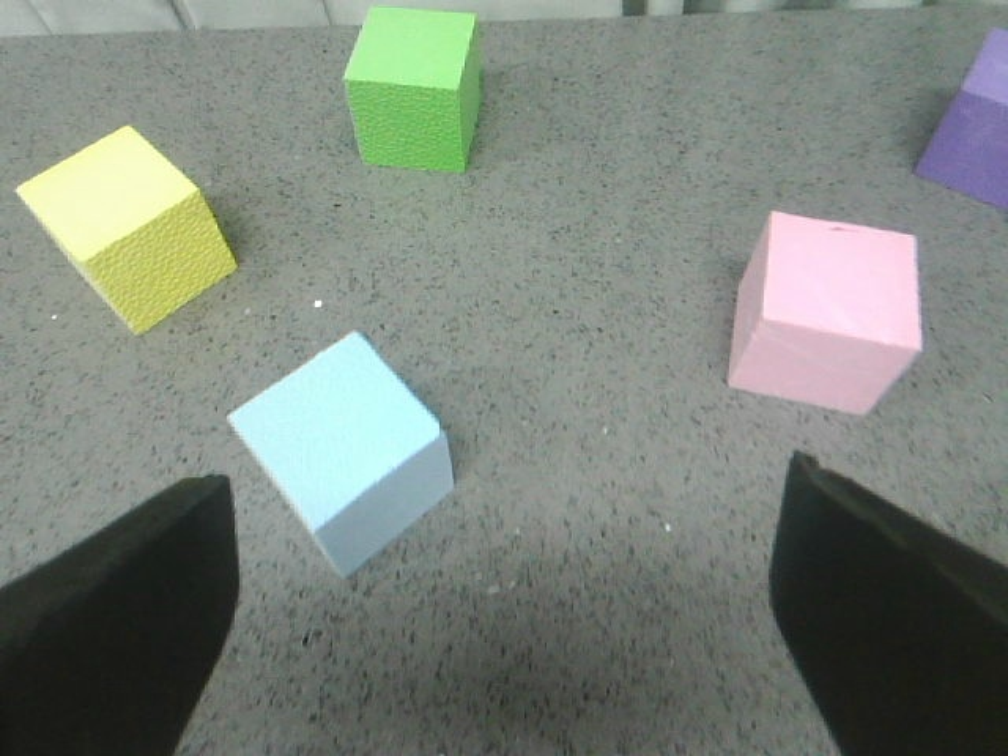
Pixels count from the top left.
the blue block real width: 5.9 centimetres
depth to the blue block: 28.9 centimetres
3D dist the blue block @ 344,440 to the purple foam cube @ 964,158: 35.5 centimetres
